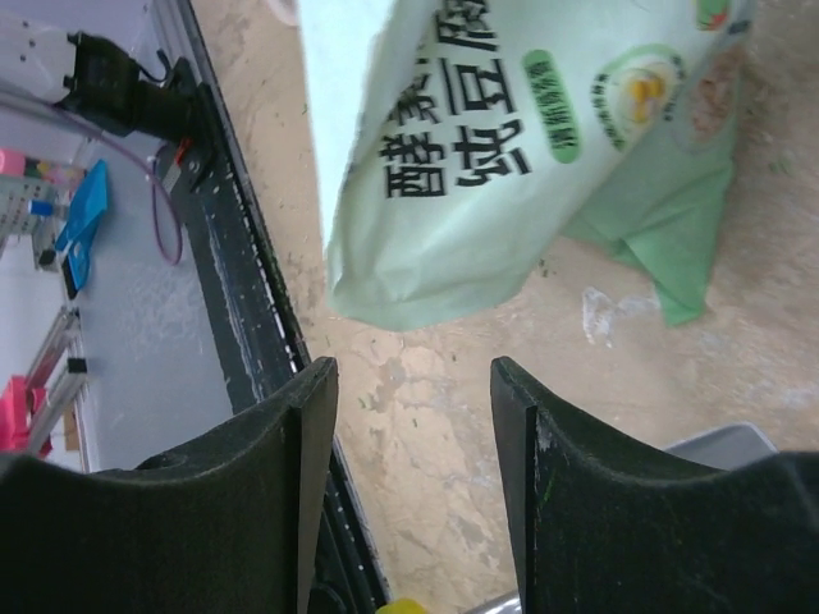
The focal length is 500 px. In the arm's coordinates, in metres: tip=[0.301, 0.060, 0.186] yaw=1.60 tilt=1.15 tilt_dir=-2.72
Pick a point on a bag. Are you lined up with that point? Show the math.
Bag: at (539, 109)
Where the gripper would land, going straight down: (619, 366)
Gap right in the image ~ 0.017 m, after correcting for the viewing angle (in raw pixels, the point is left of the landing spot)
Gap up in the image ~ 0.097 m
Image right, in the arm's axes = (cos(yaw), sin(yaw)) = (cos(1.60), sin(1.60)) = (-0.029, 1.000)
Image up, in the arm's axes = (-sin(yaw), cos(yaw)) = (-1.000, -0.029)
Move = gap right * image right + gap up * image up = 0.017 * (-0.029, 1.000) + 0.097 * (-1.000, -0.029) = (-0.097, 0.014) m
New position = tip + move = (0.301, 0.060) + (-0.097, 0.014) = (0.204, 0.074) m
Length of the move = sqrt((-0.097)**2 + 0.014**2) = 0.098 m
Lined up (within 0.02 m)? 0.098 >= 0.02, so no
